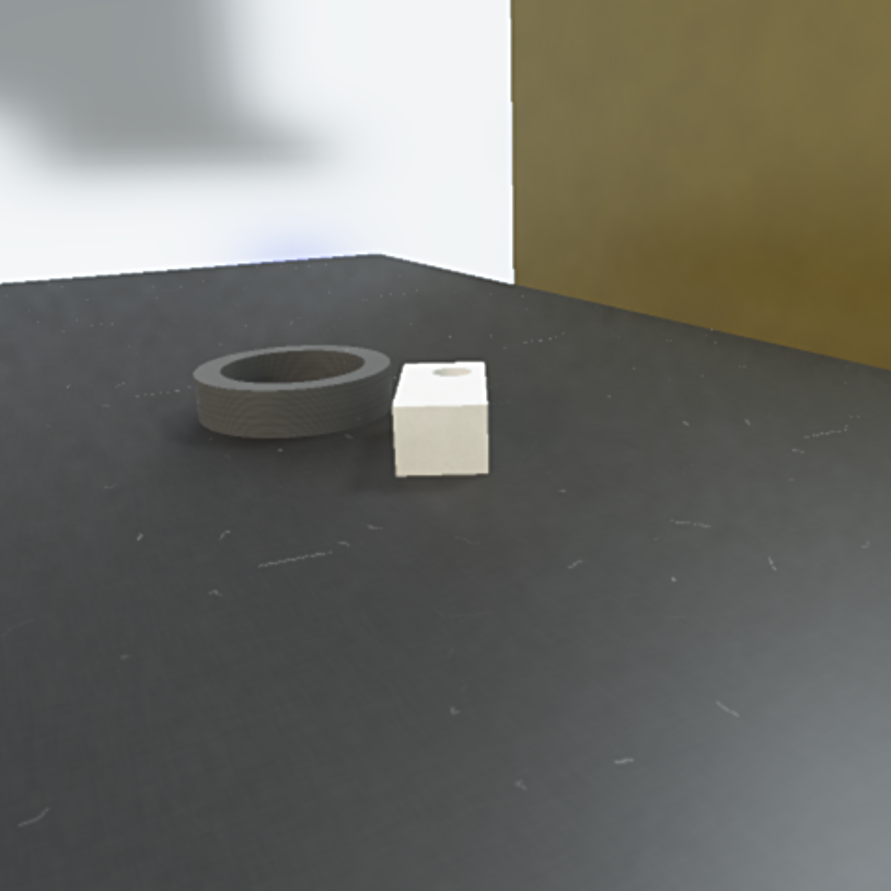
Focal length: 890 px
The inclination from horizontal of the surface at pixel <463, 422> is 90°.
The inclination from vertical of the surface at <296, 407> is 0°.
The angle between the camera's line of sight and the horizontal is 18°.
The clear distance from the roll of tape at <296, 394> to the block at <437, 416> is 0.019 metres.
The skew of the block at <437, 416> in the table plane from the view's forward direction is 2°.
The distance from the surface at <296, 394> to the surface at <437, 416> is 0.091 metres.
